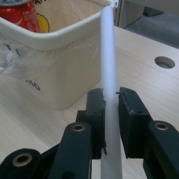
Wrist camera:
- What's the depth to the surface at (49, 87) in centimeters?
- Maybe 24.1 centimetres.
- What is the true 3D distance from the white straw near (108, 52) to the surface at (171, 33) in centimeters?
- Estimated: 202.7 centimetres.
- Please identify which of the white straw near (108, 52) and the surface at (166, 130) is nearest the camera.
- That would be the surface at (166, 130).
